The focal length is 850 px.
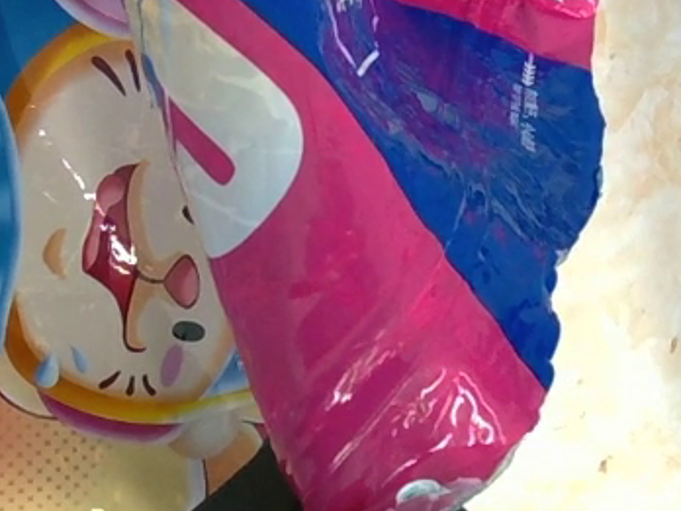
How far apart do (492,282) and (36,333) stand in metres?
0.088

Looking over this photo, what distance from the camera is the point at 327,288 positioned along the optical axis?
0.304ft

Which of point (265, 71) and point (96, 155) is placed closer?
point (265, 71)

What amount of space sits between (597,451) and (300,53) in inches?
15.19

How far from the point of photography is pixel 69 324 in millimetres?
150

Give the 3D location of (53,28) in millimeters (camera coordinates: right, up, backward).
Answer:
(-47, 37, -140)

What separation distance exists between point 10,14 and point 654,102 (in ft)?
1.171

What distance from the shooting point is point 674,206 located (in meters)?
0.437

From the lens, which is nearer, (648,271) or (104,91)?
(104,91)

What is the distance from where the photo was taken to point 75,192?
146 mm

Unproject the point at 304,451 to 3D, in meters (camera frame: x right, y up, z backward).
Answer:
(-0.004, -0.021, -0.090)

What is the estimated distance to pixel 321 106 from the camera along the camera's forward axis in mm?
95

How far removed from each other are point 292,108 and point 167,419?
83 mm

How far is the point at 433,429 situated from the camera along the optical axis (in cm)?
9.1

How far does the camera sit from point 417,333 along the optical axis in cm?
9.3

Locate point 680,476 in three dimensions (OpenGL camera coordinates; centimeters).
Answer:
(18.7, -12.2, -46.1)

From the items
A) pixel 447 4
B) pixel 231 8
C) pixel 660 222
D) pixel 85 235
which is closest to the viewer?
pixel 231 8

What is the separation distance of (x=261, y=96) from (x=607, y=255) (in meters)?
0.357

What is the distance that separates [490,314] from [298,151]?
2.9 centimetres

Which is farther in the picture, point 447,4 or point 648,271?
point 648,271

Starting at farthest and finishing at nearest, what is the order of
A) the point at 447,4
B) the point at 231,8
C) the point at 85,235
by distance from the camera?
the point at 85,235 → the point at 447,4 → the point at 231,8

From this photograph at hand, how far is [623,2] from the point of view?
1.340 feet

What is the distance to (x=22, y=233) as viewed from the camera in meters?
0.144
